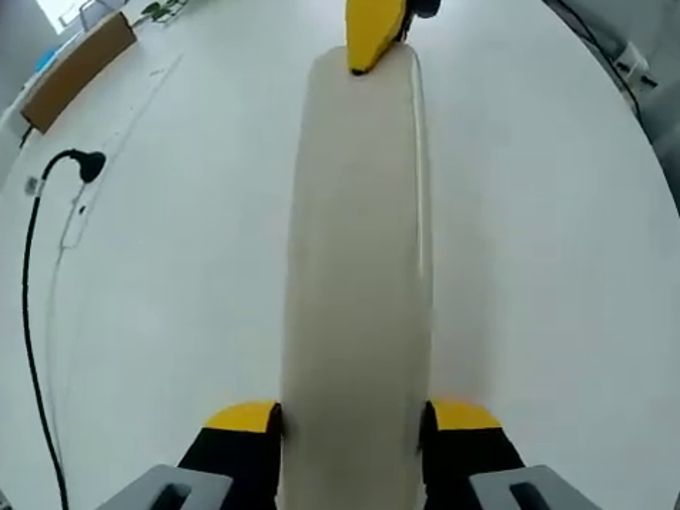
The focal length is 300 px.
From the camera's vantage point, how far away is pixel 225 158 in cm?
20.8

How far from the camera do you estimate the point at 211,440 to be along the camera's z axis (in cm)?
7.6

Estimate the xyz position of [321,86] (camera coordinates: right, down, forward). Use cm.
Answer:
(-0.9, -7.6, 12.0)

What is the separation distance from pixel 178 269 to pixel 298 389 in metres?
0.126

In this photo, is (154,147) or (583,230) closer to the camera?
(583,230)

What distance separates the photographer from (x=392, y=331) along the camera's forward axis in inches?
3.81

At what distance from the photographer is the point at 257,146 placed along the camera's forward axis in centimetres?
20.8

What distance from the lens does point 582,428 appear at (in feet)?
0.353

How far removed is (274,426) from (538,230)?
0.174 meters

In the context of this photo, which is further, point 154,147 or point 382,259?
point 154,147

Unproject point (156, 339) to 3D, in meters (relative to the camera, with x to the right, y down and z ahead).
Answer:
(-0.120, 0.053, 0.163)

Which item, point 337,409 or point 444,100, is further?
point 444,100

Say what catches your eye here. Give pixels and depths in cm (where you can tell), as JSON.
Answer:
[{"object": "cutlery case", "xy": [352, 289], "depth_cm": 10.1}, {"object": "white power strip", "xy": [633, 60]}, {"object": "plain white table", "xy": [559, 262], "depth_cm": 14.6}, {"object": "black cable", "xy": [29, 334]}]

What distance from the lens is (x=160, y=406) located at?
0.147m

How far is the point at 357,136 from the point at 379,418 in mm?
104

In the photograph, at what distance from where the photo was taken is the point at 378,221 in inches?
4.07

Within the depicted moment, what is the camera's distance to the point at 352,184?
0.107 meters

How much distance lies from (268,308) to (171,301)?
70mm
